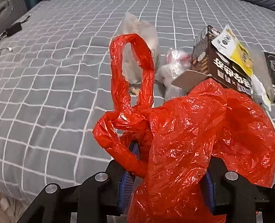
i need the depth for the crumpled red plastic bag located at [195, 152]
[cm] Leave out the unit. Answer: 7.9
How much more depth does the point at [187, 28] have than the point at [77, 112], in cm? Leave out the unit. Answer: 15.3
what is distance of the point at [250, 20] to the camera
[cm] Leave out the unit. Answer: 48.2
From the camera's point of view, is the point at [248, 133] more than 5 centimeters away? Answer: yes
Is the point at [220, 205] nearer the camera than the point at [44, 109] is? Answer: yes
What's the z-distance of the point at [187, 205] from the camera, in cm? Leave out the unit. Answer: 7.5
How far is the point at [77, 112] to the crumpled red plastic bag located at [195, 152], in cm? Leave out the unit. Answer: 21.2
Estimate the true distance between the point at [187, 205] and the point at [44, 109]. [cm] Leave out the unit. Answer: 26.3
